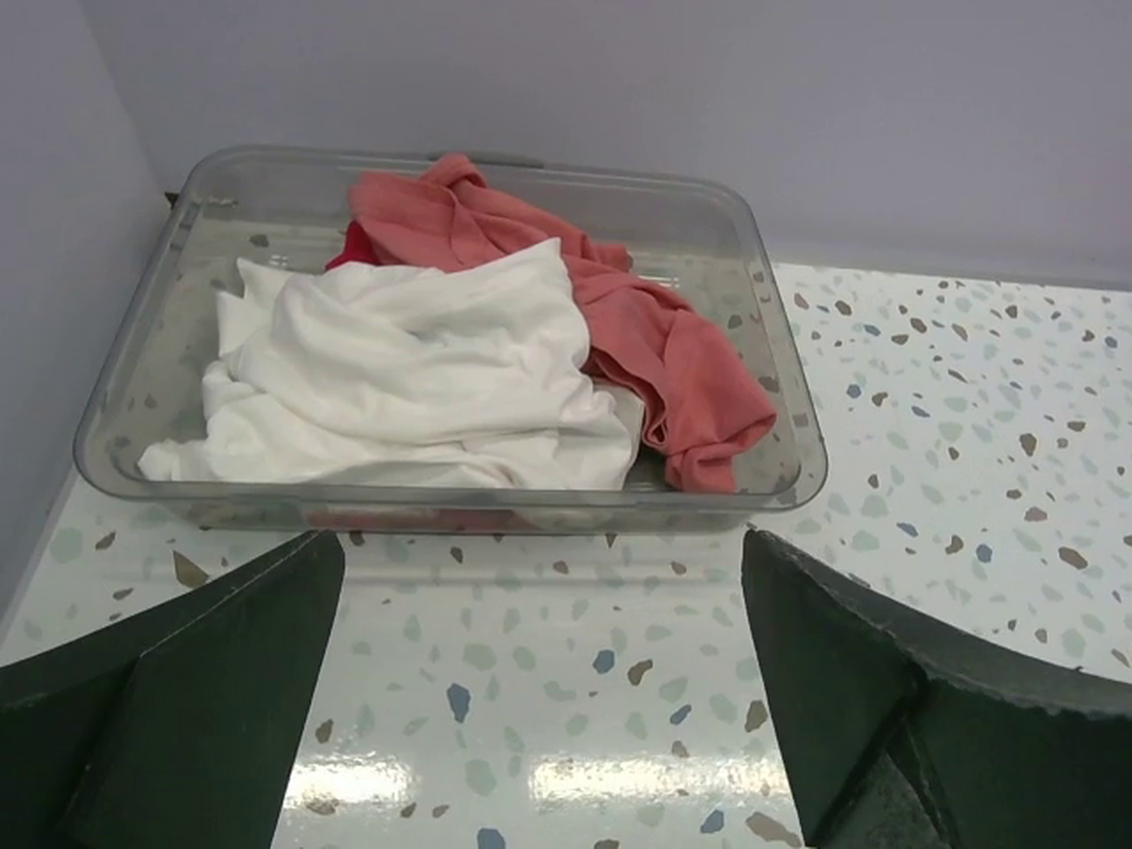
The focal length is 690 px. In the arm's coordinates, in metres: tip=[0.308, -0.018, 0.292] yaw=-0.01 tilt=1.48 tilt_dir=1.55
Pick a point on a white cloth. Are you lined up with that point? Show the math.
White cloth: at (367, 375)
Spot straight below the gripper: (499, 781)
Offset right in the picture ≈ -0.095 m
Offset up in the picture ≈ 0.206 m
Picture right, in the arm's axes = (cos(yaw), sin(yaw)) = (cos(-0.01), sin(-0.01)) = (1.000, -0.010)
Picture up, in the arm's axes = (-sin(yaw), cos(yaw)) = (0.010, 1.000)
Move = offset right × picture right + offset up × picture up = -0.095 × (1.000, -0.010) + 0.206 × (0.010, 1.000) = (-0.093, 0.207) m
Target = tip + move = (0.308, -0.018) + (-0.093, 0.207) = (0.215, 0.189) m
Distance to move = √((-0.093)² + 0.207²) = 0.227 m
Lined up (within 0.02 m)? 0.227 ≥ 0.02, so no
